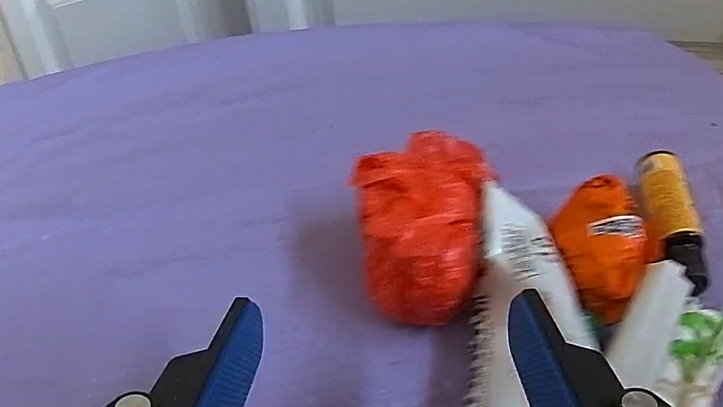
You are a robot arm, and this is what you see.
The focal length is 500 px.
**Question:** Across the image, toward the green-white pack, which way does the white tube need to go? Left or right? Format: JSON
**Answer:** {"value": "right"}

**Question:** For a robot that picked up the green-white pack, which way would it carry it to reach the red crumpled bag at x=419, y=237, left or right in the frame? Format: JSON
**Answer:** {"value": "left"}

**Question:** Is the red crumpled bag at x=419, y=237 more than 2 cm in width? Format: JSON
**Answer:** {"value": true}

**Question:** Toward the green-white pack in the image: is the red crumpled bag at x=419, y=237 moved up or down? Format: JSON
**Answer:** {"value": "down"}

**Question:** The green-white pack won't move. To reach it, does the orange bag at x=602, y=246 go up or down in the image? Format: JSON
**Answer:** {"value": "down"}

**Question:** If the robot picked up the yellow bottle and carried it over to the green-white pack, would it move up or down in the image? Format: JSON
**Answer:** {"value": "down"}

